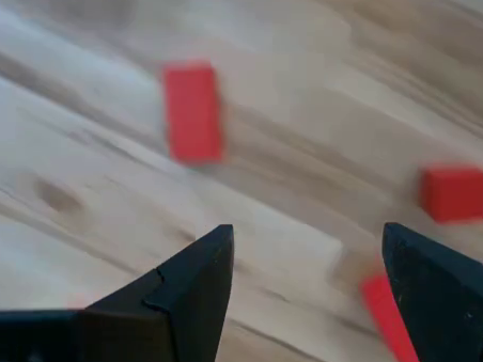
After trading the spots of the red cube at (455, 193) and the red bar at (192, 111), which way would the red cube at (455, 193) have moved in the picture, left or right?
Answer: left
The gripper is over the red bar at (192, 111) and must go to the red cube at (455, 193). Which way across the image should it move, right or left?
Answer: right
